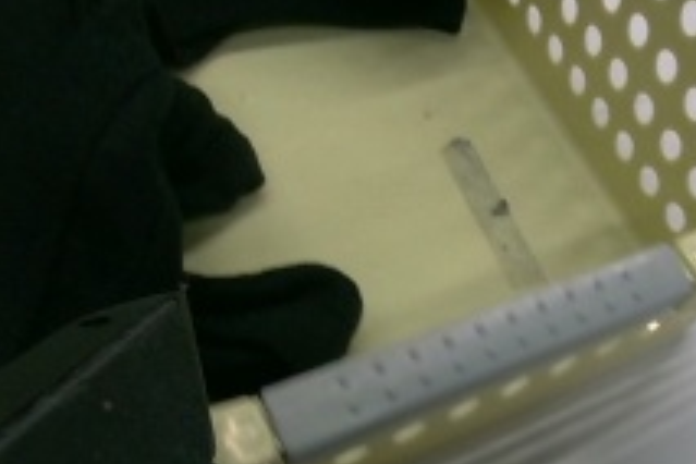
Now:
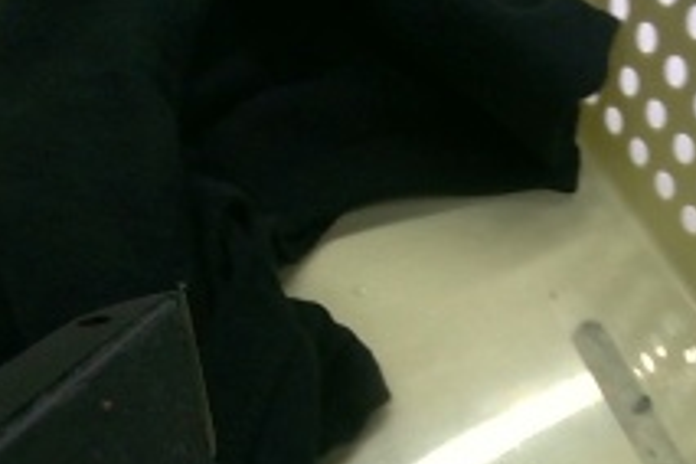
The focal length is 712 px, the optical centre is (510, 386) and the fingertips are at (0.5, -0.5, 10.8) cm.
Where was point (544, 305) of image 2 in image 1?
[418, 123]
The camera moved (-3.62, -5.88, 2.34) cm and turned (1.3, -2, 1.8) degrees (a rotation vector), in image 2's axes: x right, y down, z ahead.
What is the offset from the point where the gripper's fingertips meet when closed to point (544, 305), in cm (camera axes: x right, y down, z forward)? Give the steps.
Same point in image 1: (418, 123)
Lens distortion: small
Without the rotation = (418, 123) rotated by (-1.3, 2, -1.8) degrees = (436, 145)
Shift in y = 145 - 305 = -160 px
Pixels from centre = 145 - 386 = -241 px
Depth = (focal length * move down - pixels from centre * move ahead) / shift = (712 * (-5.88) - (-241) * 2.34) / (-160) = (-4186.56 - (-563.94)) / (-160) = -3622.62 / (-160) = 22.6 cm
Right of the camera = (x - centre x) * depth / focal length = (544 - 510) * 22.6 / 712 = 1.1 cm
Down from the camera = (y - centre y) * depth / focal length = (305 - 386) * 22.6 / 712 = -2.6 cm
From the fingertips = (right, down, depth) - fingertips = (1.1, -2.6, 22.6) - (0.5, -0.5, 10.8) = (0.6, -2.1, 11.8) cm
Would the fingertips close on that exact spot? no
